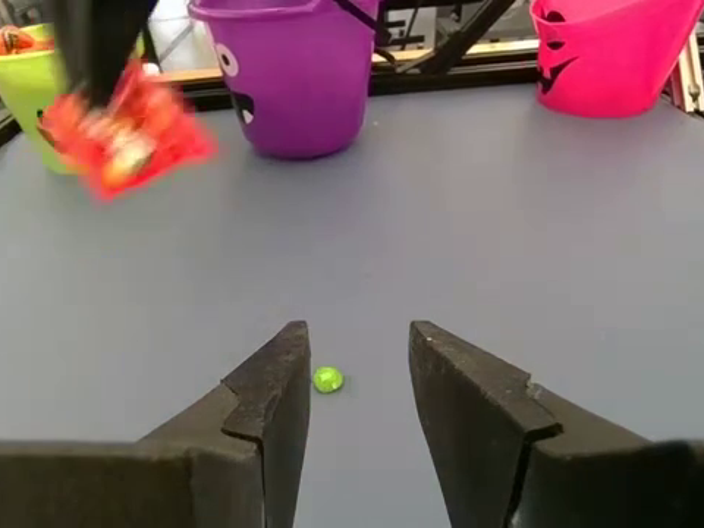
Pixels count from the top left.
[request] Across and up/down, how far is the red candy packet seen at x=128, y=141 from where the TCP is pointing?
[reply] Left 10.0 cm and up 3.5 cm.
[request] how far ahead of the gripper tips is the red candy packet seen at x=128, y=141 along its axis
[reply] Around 13.7 cm.
